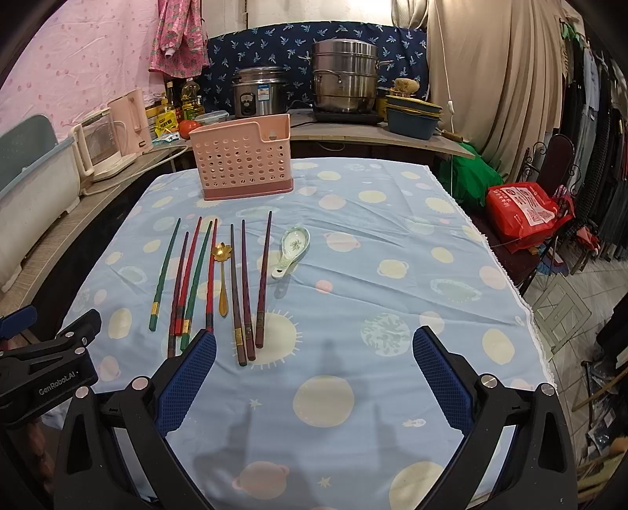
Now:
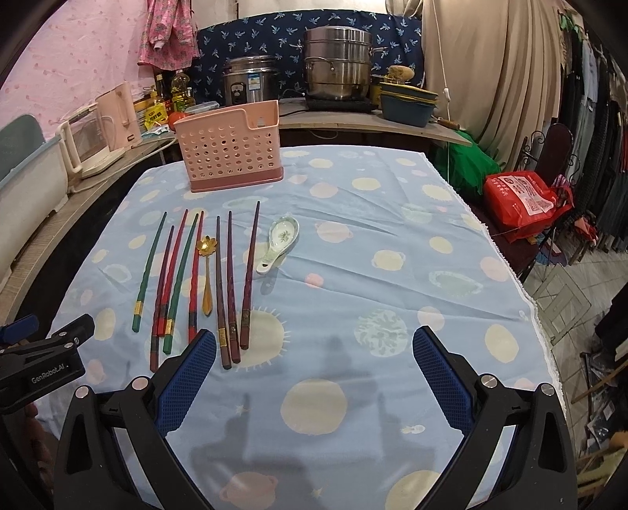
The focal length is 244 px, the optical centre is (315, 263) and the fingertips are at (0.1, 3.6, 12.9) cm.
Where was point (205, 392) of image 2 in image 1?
[222, 387]
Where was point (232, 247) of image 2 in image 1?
[246, 254]
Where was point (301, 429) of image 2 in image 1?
[312, 422]
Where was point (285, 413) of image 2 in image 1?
[297, 406]
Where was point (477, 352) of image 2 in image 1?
[475, 354]
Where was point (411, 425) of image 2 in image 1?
[413, 418]
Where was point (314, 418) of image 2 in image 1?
[323, 411]
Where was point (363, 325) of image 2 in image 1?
[369, 327]
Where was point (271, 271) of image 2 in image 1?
[285, 277]
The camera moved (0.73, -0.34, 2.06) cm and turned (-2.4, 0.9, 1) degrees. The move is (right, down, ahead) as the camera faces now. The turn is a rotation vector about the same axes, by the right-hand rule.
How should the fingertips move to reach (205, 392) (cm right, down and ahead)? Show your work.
Same point in image 1: (222, 387)
Lens distortion: too large to triangulate
Depth by eye ≈ 17.3 cm
Right of the camera ≈ -9.5 cm
Down from the camera ≈ 11.0 cm
Offset = (right, down, depth) - fingertips = (-9.5, 11.0, 17.3) - (0.1, 3.6, 12.9) = (-9.6, 7.4, 4.4) cm
Between the fingers? no
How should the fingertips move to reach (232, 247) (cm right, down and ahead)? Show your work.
Same point in image 1: (246, 254)
Lens distortion: small
With the camera's turn undone = (246, 254) rotated by (2.4, -0.9, -1) degrees = (241, 245)
Shift in x = 241 - 232 = 9 px, too small to triangulate
Depth by eye ≈ 30.1 cm
Right of the camera ≈ -10.7 cm
Down from the camera ≈ -2.1 cm
Offset = (right, down, depth) - fingertips = (-10.7, -2.1, 30.1) - (0.1, 3.6, 12.9) = (-10.8, -5.7, 17.2) cm
Between the fingers? no
